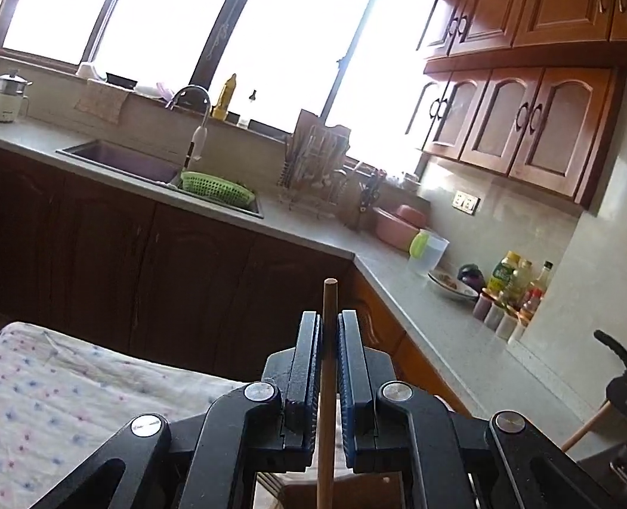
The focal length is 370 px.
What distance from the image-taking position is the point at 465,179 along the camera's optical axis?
167.9cm

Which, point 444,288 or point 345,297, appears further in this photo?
point 345,297

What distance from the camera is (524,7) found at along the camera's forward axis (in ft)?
2.908

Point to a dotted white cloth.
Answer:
(15,427)

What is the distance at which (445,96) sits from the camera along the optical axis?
1.469 metres

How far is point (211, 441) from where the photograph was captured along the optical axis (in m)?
0.064

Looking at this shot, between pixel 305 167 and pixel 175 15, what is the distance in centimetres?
106.7

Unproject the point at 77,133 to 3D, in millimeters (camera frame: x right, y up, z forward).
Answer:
(-1078, 527, 1356)

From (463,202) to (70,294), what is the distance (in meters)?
1.740

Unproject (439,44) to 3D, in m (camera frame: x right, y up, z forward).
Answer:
(0.566, 0.940, 1.395)

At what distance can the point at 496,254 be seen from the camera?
1354 millimetres

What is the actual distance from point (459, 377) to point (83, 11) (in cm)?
221.9

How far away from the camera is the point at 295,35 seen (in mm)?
1647

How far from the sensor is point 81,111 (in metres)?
1.360

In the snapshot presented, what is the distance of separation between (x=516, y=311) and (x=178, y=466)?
120.9cm

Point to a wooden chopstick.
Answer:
(325, 481)

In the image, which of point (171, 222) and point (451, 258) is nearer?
point (171, 222)

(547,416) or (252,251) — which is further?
(252,251)

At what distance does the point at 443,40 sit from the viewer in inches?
53.54
